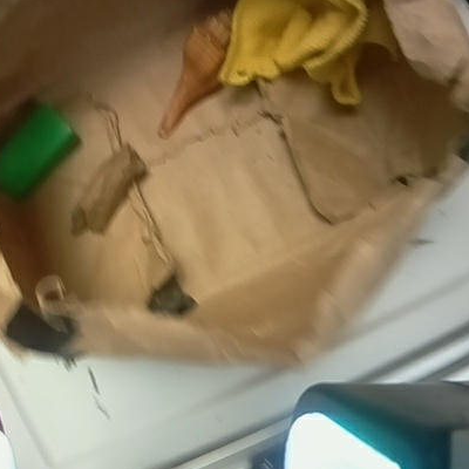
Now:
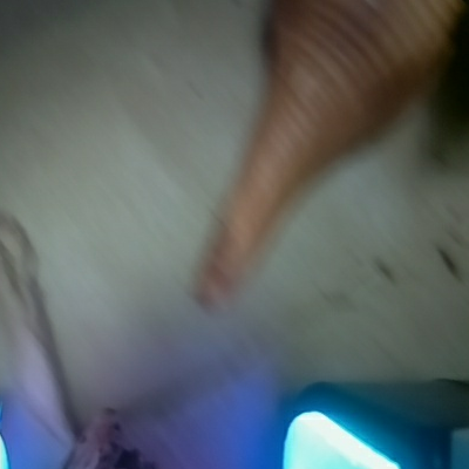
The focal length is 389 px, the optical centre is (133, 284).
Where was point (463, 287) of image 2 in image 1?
[240, 138]
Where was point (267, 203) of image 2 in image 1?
[176, 108]
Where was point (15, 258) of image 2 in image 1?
[113, 120]
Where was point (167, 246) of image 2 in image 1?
[151, 120]
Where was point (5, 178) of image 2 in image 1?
[112, 100]
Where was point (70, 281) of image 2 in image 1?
[126, 127]
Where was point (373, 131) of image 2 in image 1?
[204, 90]
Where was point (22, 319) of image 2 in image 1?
[113, 135]
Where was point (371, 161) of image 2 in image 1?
[214, 99]
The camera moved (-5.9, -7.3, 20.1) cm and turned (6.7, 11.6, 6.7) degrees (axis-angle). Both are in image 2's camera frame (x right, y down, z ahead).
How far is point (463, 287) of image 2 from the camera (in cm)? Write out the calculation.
Same point in image 1: (240, 138)
Lens distortion: too large to triangulate
Depth ≈ 7.3 cm
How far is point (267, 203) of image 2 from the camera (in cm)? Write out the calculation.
Same point in image 1: (176, 108)
Lens distortion: small
Without the rotation = (176, 108) rotated by (-6.7, -11.6, -6.7) degrees = (79, 161)
Parallax in x = 79 - 267 = -188 px
Pixels from centre = 79 - 133 = -54 px
Depth = (focal length · move right - pixels from centre · move ahead) / parallax = (389 · (-5.9) - (-54) · 20.1) / (-188) = (-2295.1 - (-1085.4)) / (-188) = -1209.7 / (-188) = 6.4 cm
